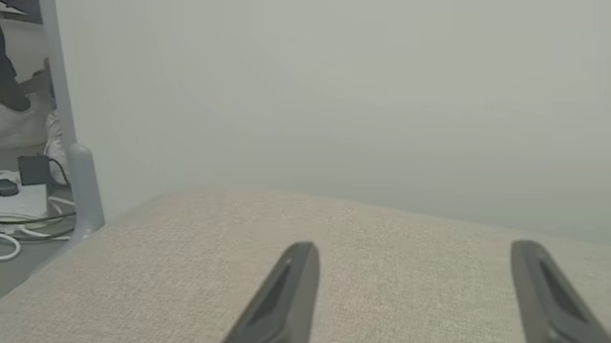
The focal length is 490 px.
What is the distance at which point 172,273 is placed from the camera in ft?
1.25

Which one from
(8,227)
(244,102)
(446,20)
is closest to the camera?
(446,20)

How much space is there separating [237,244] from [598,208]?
1.889 feet

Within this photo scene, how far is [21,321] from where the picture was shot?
1.134ft

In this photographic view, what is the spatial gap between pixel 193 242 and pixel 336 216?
12.8cm

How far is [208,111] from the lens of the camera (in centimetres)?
83.6

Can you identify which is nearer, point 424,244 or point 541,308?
point 541,308

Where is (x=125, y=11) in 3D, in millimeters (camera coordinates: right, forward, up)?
(-254, 814, 230)

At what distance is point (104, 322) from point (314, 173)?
51.6cm

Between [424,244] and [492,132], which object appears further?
[492,132]

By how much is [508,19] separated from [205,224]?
47.8cm

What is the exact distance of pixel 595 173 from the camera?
67.3cm

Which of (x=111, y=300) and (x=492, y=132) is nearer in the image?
(x=111, y=300)

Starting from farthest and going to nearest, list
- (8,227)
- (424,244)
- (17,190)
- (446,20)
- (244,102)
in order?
1. (17,190)
2. (8,227)
3. (244,102)
4. (446,20)
5. (424,244)

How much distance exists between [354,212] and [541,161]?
37.6cm

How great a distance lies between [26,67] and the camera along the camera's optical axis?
1.77 meters

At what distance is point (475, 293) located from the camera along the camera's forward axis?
1.128 feet

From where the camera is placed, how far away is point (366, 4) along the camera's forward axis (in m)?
0.70

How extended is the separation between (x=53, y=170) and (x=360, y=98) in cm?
87.9

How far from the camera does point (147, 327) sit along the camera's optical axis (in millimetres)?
324

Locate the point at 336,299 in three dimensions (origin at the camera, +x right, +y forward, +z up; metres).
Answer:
(0.021, 0.340, -0.090)

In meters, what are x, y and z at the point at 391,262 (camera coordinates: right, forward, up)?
(0.068, 0.388, -0.074)

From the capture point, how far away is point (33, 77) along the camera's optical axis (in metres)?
1.78
